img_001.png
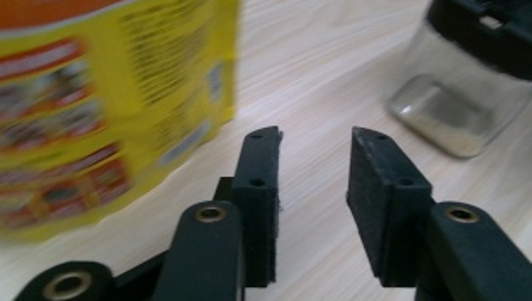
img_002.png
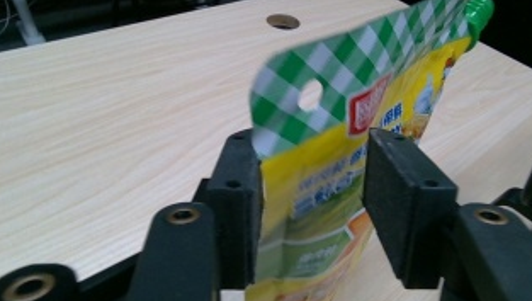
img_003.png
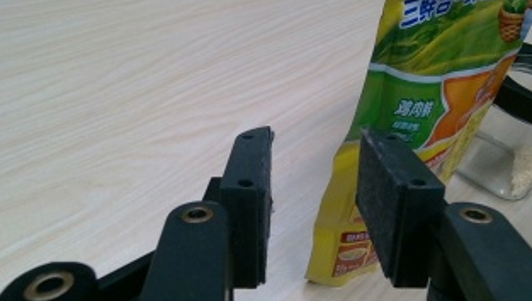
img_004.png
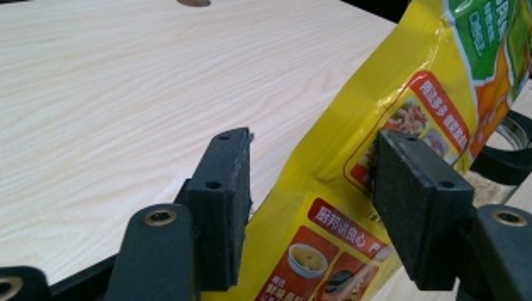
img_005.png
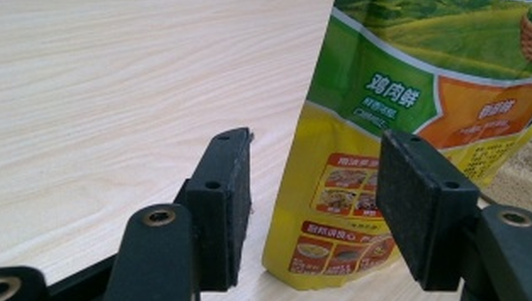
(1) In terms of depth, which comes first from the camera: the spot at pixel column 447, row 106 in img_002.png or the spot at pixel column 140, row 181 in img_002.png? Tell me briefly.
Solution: The spot at pixel column 140, row 181 in img_002.png is closest.
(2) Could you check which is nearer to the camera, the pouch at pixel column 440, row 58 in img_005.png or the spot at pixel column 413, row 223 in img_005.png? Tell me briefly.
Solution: The spot at pixel column 413, row 223 in img_005.png is closer.
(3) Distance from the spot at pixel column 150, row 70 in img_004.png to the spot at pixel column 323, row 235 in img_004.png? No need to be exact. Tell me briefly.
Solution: They're about 33 centimeters apart.
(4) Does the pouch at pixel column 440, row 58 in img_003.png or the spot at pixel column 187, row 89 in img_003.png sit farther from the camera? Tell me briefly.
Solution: The spot at pixel column 187, row 89 in img_003.png is deeper.
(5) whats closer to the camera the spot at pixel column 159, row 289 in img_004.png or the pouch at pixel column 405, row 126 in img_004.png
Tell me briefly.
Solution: Pretty sure it's the spot at pixel column 159, row 289 in img_004.png.
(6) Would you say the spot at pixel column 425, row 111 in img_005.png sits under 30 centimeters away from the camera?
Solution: Yes
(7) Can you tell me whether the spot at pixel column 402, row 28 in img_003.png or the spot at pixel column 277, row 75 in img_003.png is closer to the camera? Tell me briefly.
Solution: The spot at pixel column 402, row 28 in img_003.png, I think.
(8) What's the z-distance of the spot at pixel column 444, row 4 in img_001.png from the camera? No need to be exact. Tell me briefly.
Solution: Maybe 18 centimeters.
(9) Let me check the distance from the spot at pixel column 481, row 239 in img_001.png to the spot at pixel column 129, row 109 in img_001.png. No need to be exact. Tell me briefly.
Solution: Approximately 12 centimeters.
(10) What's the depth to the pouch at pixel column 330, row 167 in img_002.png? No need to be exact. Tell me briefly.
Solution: The pouch at pixel column 330, row 167 in img_002.png sits about 11 centimeters away.
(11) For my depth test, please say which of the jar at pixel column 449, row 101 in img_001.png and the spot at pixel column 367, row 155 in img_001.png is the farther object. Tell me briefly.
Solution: Probably the jar at pixel column 449, row 101 in img_001.png.
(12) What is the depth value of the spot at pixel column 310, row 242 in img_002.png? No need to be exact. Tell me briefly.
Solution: The depth is 13 centimeters.
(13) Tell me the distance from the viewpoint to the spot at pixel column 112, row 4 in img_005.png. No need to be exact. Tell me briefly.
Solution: 40 centimeters.
